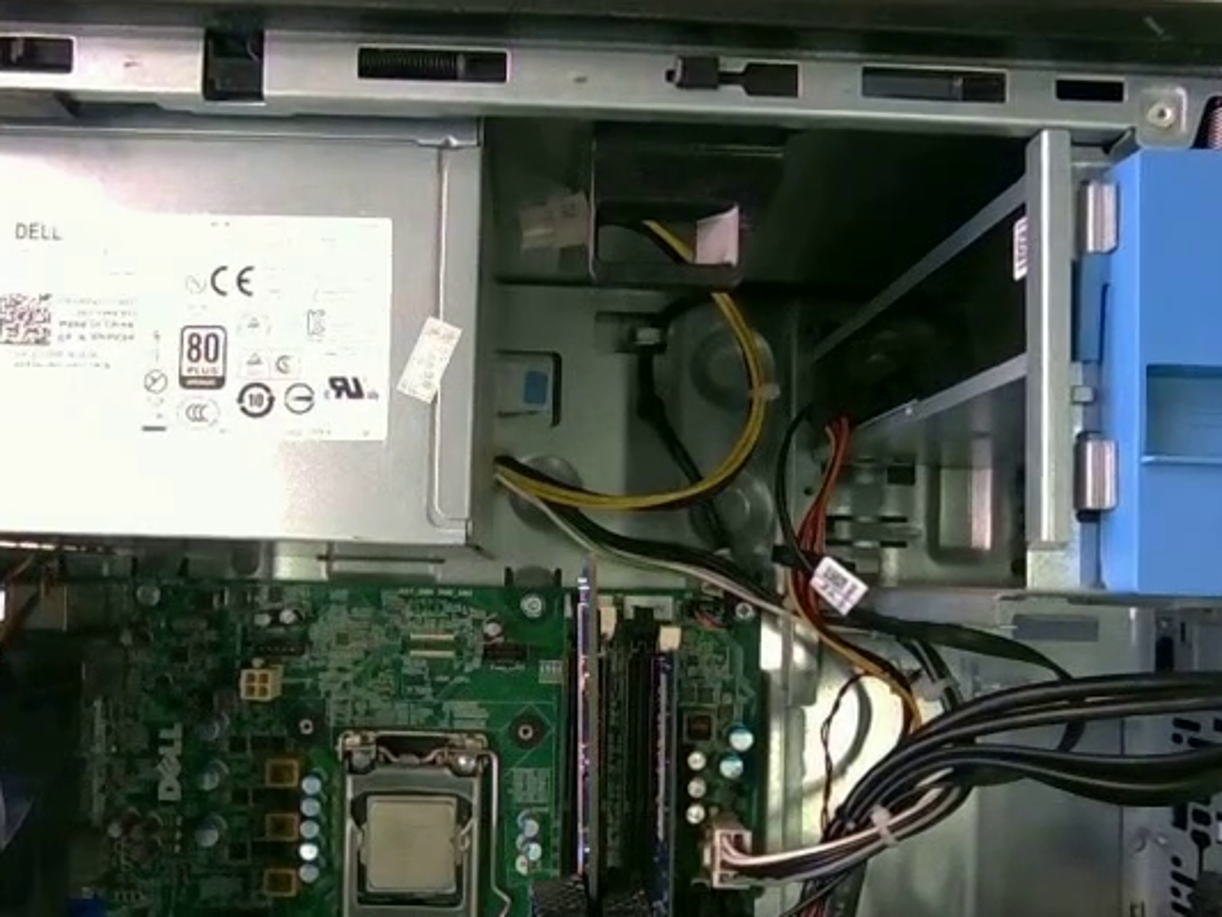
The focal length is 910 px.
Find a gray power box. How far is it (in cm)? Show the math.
Position in the image: (136, 331)
Edge pixels: (139, 536), (147, 128)
Size in the image = √((147 - 139)² + (536 - 128)²) = 408 px
True size ≈ 7.7 cm
Distance = focal length × true size / size in the image = 910 × 7.7 / 408 = 17.2 cm
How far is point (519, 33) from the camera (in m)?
0.163
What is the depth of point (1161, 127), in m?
0.166
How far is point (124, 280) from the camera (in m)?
0.171
